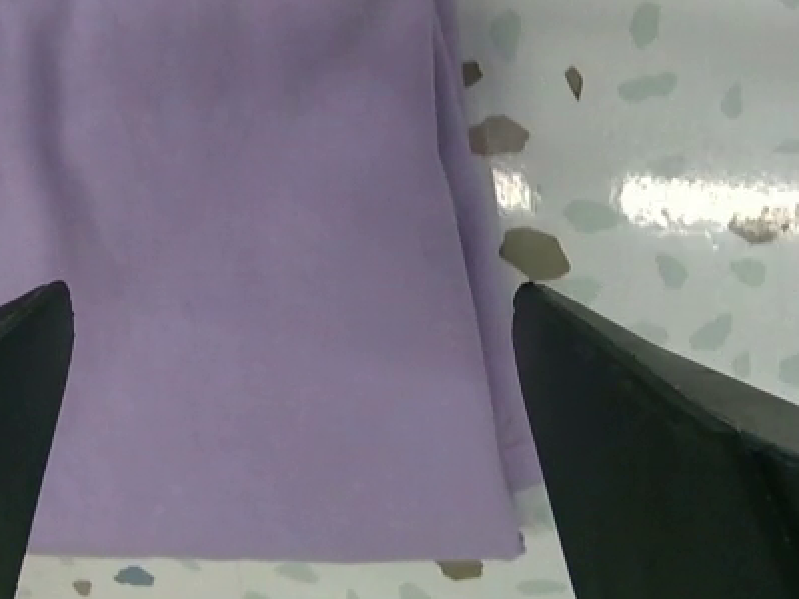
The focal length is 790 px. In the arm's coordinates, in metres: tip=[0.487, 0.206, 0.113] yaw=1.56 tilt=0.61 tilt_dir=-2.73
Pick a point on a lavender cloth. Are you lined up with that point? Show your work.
Lavender cloth: pixel (194, 120)
Spot straight below the gripper: (370, 182)
Error right in the image ~ -0.048 m
Error up in the image ~ 0.016 m
Image right, in the arm's axes = (cos(yaw), sin(yaw)) = (cos(1.56), sin(1.56)) = (0.011, 1.000)
Image up, in the arm's axes = (-sin(yaw), cos(yaw)) = (-1.000, 0.011)
Move = error right * image right + error up * image up = -0.048 * (0.011, 1.000) + 0.016 * (-1.000, 0.011) = (-0.017, -0.048) m
Target = tip + move = (0.487, 0.206) + (-0.017, -0.048) = (0.470, 0.158) m
Length of the move = sqrt((-0.017)**2 + (-0.048)**2) = 0.051 m
Lined up (within 0.02 m)? 0.051 >= 0.02, so no
